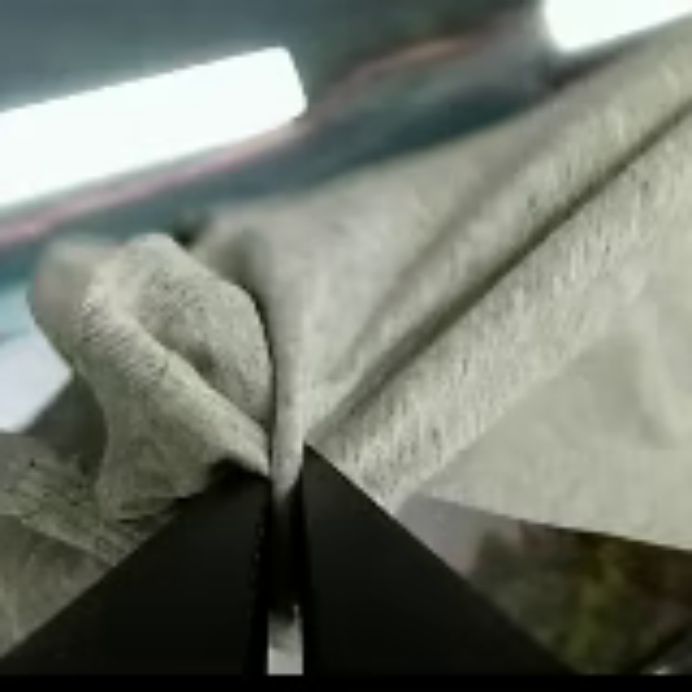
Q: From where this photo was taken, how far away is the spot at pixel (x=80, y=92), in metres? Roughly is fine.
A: 0.37 m
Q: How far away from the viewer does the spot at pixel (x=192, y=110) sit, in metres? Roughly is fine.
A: 0.39 m
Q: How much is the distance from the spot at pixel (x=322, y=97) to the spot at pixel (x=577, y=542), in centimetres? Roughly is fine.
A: 23 cm
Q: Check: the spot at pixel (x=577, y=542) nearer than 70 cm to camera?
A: yes
